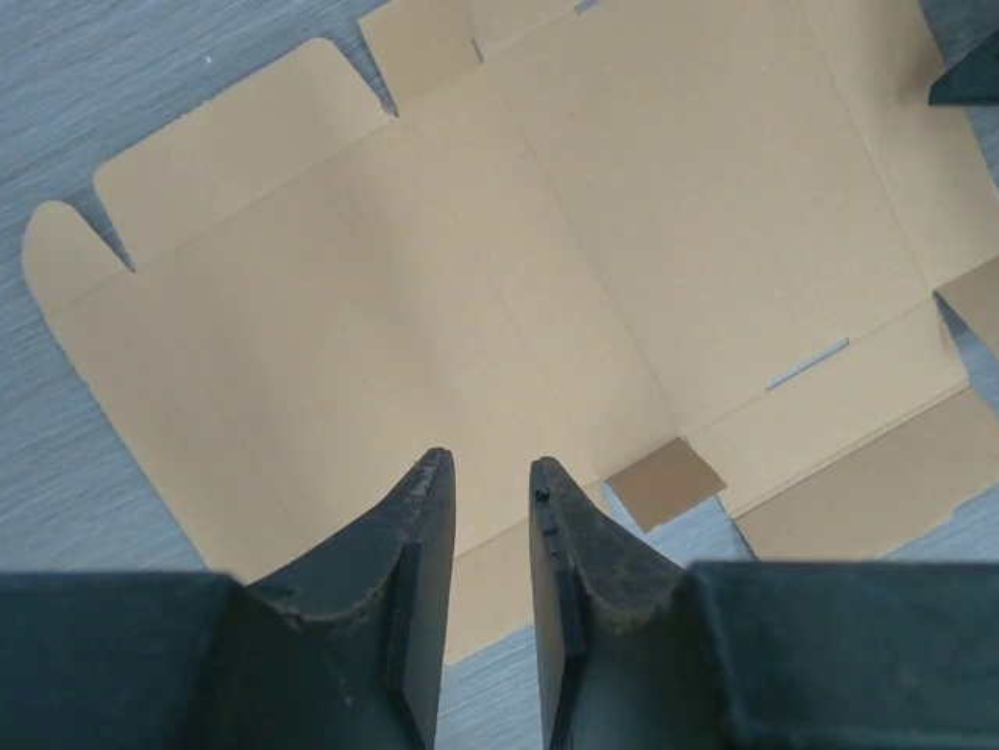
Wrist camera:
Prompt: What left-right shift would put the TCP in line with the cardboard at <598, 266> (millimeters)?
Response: right: 63

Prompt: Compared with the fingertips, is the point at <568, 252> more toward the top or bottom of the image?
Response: top

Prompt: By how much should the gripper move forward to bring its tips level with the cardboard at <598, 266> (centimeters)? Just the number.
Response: 23.2

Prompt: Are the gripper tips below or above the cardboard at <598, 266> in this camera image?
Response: below

